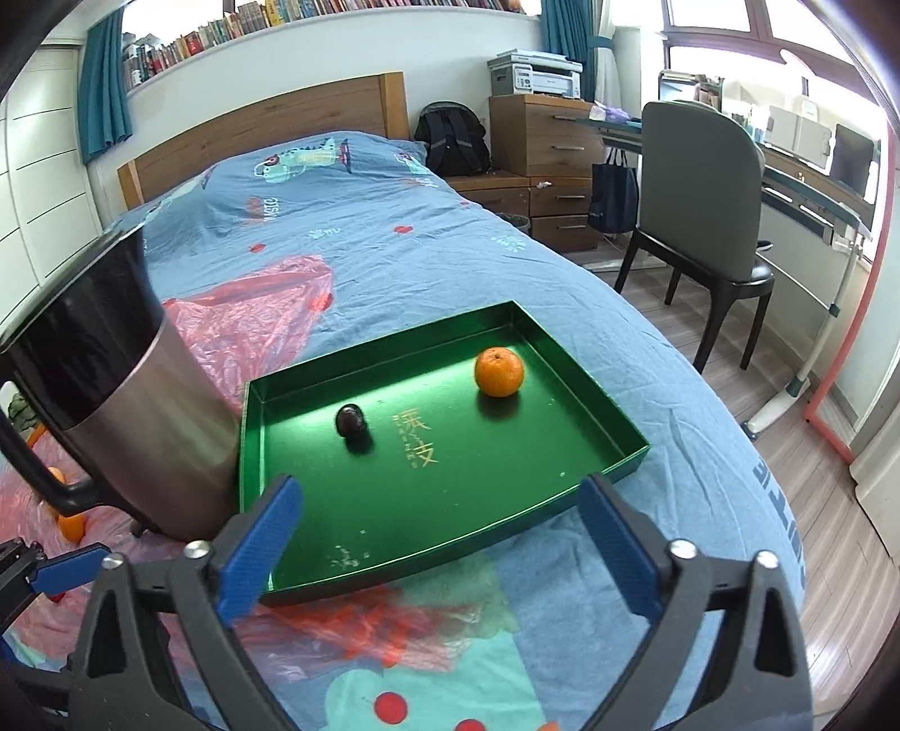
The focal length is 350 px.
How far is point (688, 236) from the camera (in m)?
0.713
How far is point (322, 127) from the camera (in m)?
1.262
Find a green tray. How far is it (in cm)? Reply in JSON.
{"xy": [427, 506], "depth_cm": 24.1}
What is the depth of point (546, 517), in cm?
21.8
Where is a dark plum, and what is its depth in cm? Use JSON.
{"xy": [352, 420], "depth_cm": 27.9}
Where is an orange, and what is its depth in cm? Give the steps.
Pixel: (498, 372)
Opposite edges: (473, 372), (525, 372)
Size in pixels = 525 - 473 = 52 px
True size: about 4.4 cm
Depth = focal length * true size / size in pixels = 350 * 4.4 / 52 = 29.6 cm
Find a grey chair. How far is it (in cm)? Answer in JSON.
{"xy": [702, 186], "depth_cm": 59.1}
